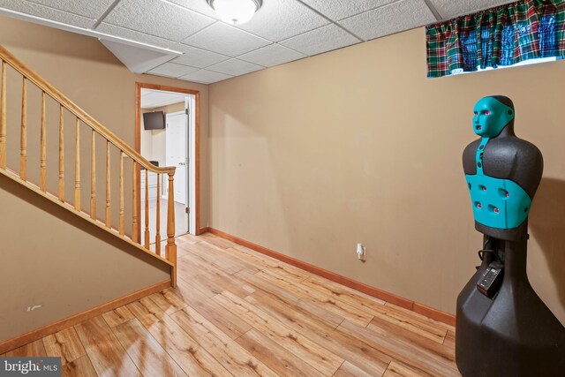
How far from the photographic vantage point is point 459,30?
205cm

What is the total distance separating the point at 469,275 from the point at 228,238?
9.89 feet

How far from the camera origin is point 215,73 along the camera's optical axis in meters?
3.66

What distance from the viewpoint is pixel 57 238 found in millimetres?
2133

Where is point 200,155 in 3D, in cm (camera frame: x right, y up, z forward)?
(-124, 50, 433)

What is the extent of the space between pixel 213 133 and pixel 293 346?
319cm

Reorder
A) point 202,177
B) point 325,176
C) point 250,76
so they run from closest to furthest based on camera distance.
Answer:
point 325,176 → point 250,76 → point 202,177

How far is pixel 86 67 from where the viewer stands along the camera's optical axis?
3025 millimetres

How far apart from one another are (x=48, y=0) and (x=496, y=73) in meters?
3.04

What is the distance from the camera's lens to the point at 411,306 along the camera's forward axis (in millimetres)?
2438

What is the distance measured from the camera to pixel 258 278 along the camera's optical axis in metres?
3.04

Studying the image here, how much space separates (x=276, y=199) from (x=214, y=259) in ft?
3.54

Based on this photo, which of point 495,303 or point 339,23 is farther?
point 339,23

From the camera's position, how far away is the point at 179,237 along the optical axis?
4324 mm

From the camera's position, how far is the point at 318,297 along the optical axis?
2.67 m

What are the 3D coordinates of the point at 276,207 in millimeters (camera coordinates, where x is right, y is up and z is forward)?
(-71, -228, 3502)

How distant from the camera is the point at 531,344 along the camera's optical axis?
4.65 ft

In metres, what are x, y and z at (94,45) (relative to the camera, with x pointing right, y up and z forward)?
(-2.02, 1.54, 3.06)

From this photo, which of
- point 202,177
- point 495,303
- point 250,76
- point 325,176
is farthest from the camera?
point 202,177

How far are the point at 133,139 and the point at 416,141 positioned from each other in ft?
10.3

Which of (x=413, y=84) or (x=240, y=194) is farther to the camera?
(x=240, y=194)

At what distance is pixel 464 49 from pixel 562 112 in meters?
0.74

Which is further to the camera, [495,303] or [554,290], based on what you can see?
[554,290]
